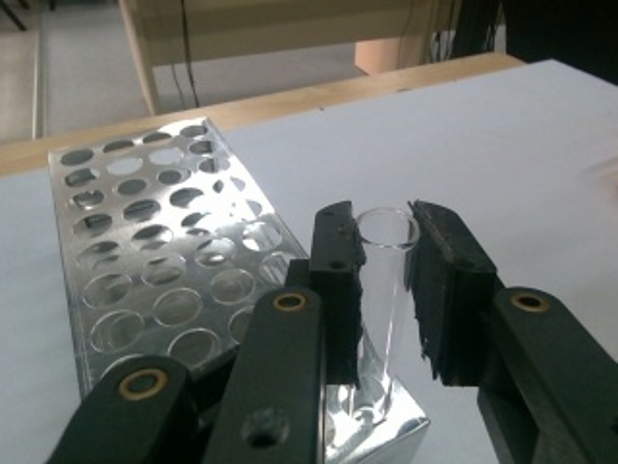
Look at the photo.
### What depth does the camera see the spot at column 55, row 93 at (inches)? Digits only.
83.5

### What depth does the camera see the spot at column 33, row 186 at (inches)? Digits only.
14.5

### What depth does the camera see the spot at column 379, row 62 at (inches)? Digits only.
81.9

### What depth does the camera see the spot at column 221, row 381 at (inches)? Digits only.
2.9

